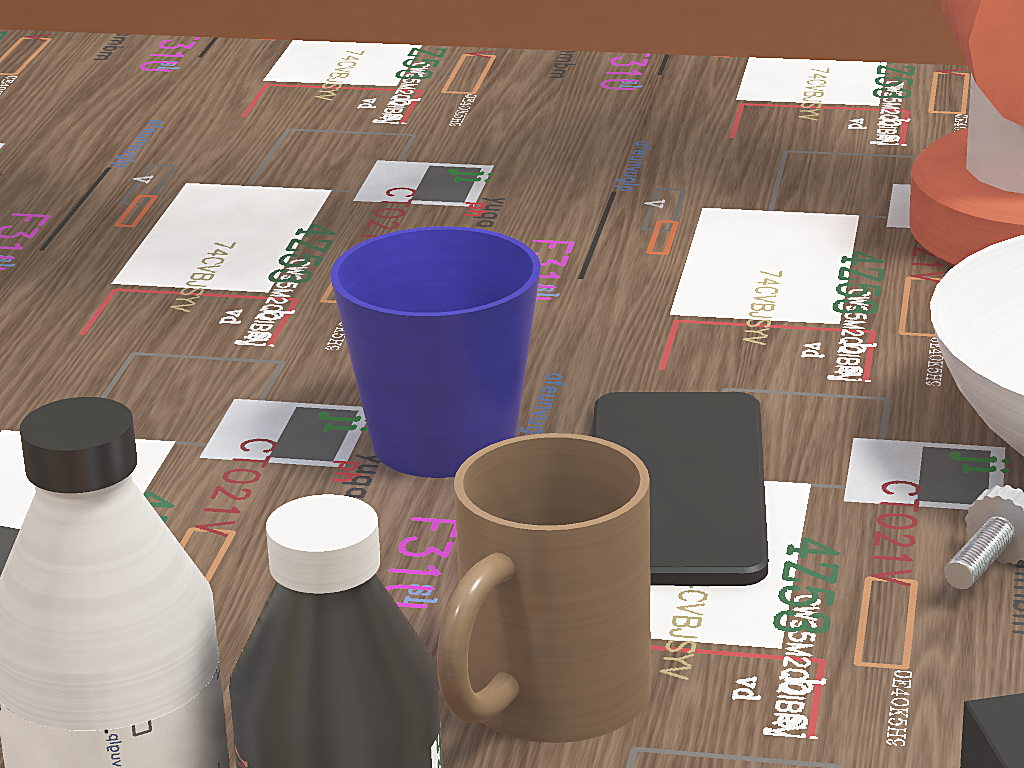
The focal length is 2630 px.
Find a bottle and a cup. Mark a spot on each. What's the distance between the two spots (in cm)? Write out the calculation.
Bottle: pixel (102, 611), depth ≈ 70.1 cm
Cup: pixel (438, 359), depth ≈ 102.3 cm
Gap in the image plane ≈ 10.7 cm
Depth gap = 102.3 − 70.1 = 32.2 cm
Distance = √(gap in the image plane² + depth gap²) = √(10.7² + 32.2²) = 33.9 cm
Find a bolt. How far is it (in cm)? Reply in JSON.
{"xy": [989, 535], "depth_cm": 96.8}
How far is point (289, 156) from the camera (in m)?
1.36
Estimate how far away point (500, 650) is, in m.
0.88
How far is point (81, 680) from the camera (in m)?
0.70
